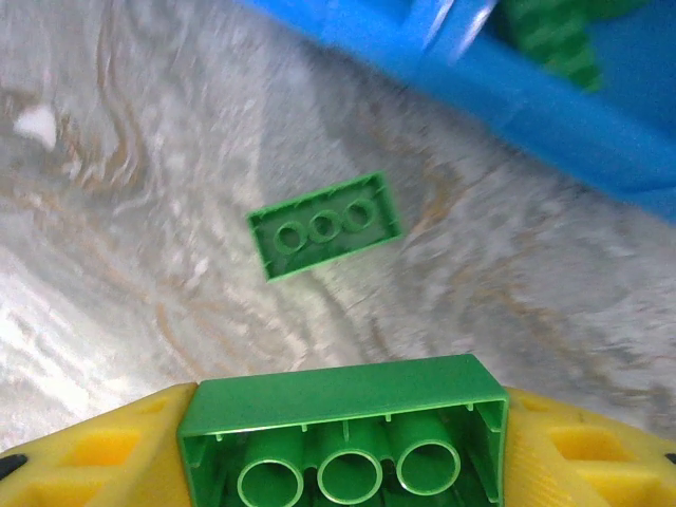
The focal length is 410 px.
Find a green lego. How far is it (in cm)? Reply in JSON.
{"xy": [407, 433], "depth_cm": 8.1}
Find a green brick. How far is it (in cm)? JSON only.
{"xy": [301, 232], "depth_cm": 18.2}
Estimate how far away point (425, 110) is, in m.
0.210
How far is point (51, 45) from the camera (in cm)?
20.1
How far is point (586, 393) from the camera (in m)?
0.209
